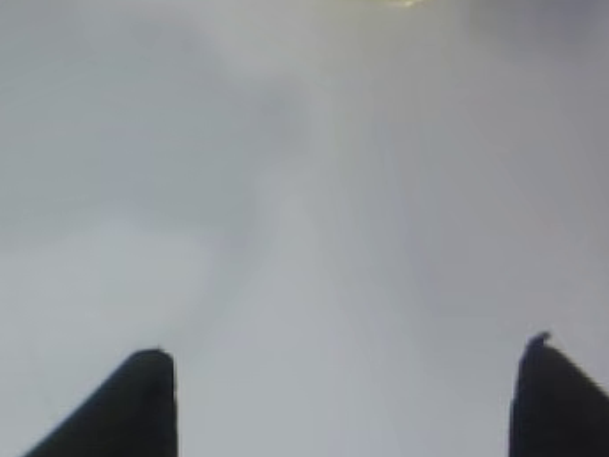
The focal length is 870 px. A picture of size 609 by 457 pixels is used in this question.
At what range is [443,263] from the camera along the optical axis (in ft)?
0.858

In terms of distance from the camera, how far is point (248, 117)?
0.259 metres

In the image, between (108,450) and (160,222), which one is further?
(160,222)

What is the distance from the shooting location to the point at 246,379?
0.872 ft

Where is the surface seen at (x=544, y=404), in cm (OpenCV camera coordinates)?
(2.8, 2.1, 10.3)

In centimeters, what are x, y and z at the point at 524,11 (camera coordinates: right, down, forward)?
(6.6, -6.4, 25.5)

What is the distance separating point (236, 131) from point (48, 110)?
56 millimetres

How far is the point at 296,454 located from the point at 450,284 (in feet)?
0.227

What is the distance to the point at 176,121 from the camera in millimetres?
259

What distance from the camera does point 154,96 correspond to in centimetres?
25.8

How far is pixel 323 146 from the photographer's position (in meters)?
0.259

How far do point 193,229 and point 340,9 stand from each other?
7.9 centimetres

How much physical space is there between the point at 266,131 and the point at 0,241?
0.085 meters

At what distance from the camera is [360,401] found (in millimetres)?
266

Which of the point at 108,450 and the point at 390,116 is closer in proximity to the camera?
the point at 108,450

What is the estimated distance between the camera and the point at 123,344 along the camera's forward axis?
0.265m

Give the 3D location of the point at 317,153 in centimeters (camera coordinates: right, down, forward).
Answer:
(0.4, -2.3, 25.9)

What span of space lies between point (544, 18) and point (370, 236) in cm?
8.3

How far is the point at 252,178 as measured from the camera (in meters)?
0.260

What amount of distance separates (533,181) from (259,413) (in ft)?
0.354
